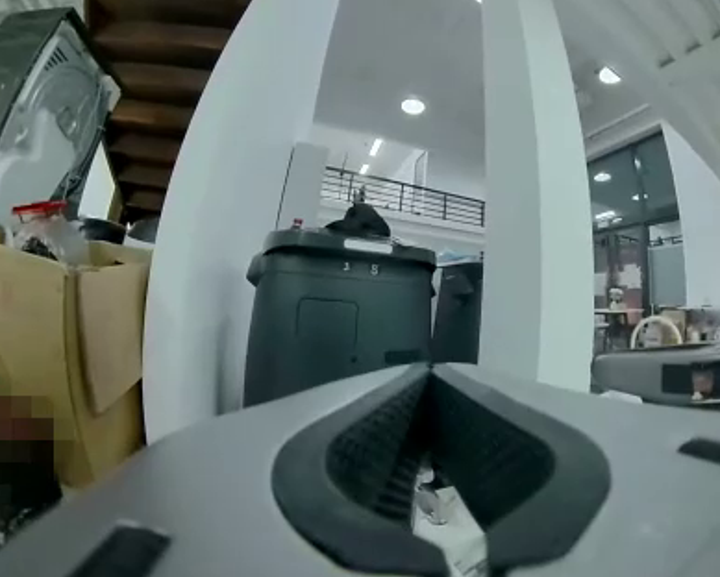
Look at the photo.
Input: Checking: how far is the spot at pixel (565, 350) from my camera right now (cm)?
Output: 54.1 cm.
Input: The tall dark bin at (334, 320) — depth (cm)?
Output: 75.6 cm.
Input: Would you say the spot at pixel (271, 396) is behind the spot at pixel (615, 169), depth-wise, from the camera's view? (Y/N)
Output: N.
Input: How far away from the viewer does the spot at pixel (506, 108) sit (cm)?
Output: 64.3 cm.
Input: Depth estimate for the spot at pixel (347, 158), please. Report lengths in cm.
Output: 652.1 cm.
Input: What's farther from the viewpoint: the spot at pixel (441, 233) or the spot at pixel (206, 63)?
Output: The spot at pixel (441, 233).
